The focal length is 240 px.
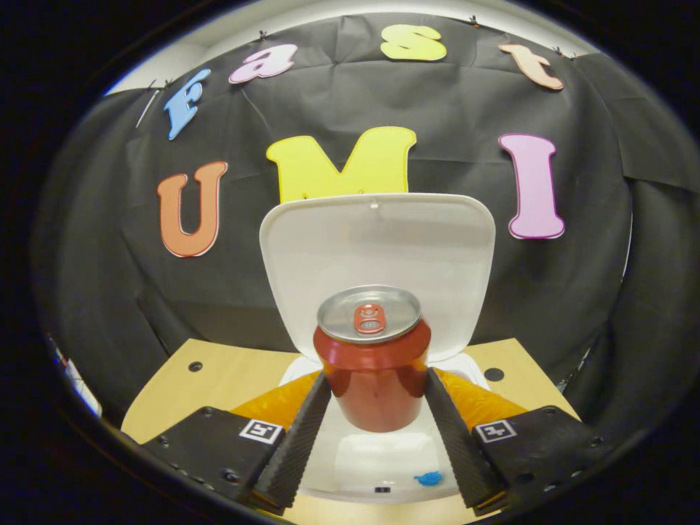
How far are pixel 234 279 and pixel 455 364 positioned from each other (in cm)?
57.2

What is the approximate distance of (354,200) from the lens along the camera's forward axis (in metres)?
0.169

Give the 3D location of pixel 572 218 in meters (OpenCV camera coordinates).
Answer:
(0.565, -0.142, 0.384)

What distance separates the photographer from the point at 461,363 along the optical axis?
0.210m

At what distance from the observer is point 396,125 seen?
17.08 inches

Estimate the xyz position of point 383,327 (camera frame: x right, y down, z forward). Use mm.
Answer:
(15, 34, 103)

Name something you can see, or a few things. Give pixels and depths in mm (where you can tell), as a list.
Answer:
- red pop can (372, 364): 96 mm
- white bin (378, 467)

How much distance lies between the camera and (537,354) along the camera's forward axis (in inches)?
21.03

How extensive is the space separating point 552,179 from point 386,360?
0.601m

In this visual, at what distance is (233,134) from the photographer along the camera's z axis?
49.0 cm

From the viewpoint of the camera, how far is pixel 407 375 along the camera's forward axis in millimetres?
102

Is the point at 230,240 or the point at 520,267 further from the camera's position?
the point at 230,240

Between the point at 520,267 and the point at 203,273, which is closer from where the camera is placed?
the point at 520,267

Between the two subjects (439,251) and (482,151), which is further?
(482,151)

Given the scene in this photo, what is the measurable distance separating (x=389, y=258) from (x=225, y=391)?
24.08 inches

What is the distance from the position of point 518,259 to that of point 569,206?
0.230 m

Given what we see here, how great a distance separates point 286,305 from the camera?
0.211 m

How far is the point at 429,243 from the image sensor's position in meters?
0.175
